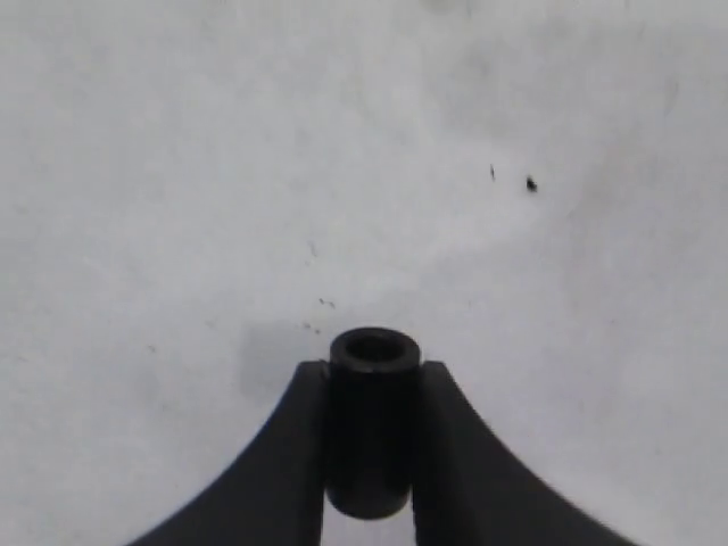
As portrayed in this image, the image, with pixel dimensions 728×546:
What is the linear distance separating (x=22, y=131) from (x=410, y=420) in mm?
141

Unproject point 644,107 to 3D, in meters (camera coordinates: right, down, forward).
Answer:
(0.088, -0.045, 0.179)

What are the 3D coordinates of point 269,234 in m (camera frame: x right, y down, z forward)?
(-0.032, -0.005, 0.174)

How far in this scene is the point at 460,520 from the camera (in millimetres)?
64

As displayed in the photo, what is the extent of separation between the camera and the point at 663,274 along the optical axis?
18.6 cm

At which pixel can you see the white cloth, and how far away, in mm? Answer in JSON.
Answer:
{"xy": [171, 172], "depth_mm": 168}

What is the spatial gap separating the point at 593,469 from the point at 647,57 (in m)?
0.14

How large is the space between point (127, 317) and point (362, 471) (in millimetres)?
103

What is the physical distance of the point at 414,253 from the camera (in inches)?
7.04

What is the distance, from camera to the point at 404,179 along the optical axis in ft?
0.57

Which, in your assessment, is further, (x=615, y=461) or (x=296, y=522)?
(x=615, y=461)

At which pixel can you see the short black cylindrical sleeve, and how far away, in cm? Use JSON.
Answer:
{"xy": [371, 455], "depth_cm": 10.3}

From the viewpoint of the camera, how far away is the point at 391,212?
0.578 ft

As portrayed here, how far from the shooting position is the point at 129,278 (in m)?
0.17

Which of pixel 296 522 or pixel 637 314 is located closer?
pixel 296 522

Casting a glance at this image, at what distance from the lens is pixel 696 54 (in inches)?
6.98

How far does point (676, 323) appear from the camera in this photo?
0.623 feet

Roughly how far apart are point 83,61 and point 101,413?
0.11 m

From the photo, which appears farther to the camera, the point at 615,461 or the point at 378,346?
the point at 615,461
